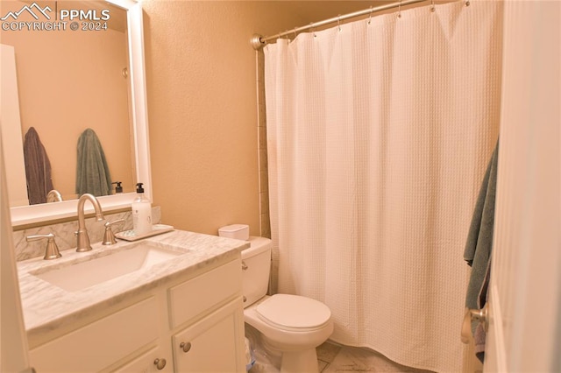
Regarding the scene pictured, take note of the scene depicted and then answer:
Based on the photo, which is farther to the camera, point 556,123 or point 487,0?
point 487,0

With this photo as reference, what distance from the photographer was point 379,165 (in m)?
1.82

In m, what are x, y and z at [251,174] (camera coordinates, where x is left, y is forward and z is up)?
(0.20, 2.21, 0.08)

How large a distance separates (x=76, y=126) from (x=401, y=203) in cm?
155

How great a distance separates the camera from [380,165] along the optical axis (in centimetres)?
182

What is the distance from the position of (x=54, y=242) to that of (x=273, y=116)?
4.58 feet

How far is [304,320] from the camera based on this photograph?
1688 millimetres

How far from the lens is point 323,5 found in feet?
8.03

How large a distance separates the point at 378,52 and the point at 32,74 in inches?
60.8

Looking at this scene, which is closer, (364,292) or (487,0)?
(487,0)

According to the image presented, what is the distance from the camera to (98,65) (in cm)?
138

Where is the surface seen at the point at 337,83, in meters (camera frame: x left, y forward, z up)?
(-0.33, 1.90, 0.59)

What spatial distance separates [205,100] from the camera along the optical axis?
1.84 m

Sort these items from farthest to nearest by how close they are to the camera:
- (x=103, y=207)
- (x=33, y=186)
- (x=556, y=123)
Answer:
(x=103, y=207), (x=33, y=186), (x=556, y=123)

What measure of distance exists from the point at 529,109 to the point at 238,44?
1982mm

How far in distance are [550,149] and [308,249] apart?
6.14 ft

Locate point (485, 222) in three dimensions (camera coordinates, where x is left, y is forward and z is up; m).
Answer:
(-0.67, 1.09, -0.12)

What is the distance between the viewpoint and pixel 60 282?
3.66ft

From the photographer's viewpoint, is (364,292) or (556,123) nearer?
(556,123)

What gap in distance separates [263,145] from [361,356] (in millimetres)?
1487

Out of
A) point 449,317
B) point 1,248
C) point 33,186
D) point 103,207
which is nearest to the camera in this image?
point 1,248

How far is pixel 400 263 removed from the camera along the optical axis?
1.79 meters

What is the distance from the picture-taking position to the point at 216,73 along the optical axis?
1911 millimetres
